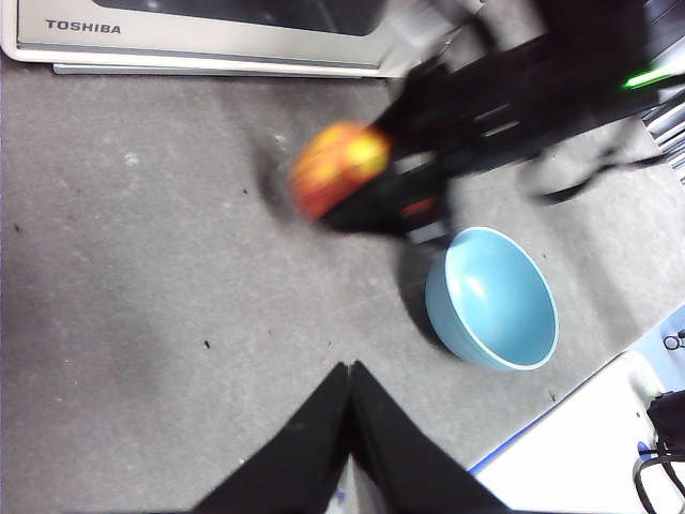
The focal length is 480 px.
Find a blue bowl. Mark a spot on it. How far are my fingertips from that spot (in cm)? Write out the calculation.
Where the fingertips would meet: at (354, 374), depth ≈ 12.3 cm
Blue bowl: at (490, 307), depth ≈ 45.3 cm
Ahead = object depth - fingertip depth = 45.3 - 12.3 = 33.0 cm
Right of the fingertips ≈ 12.9 cm
Down from the fingertips ≈ 1.7 cm
Distance = √(ahead² + right² + down²) = √(33.0² + 12.9² + 1.7²) = 35.5 cm
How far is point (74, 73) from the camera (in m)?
0.33
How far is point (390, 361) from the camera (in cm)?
37.7
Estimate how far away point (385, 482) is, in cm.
7.0
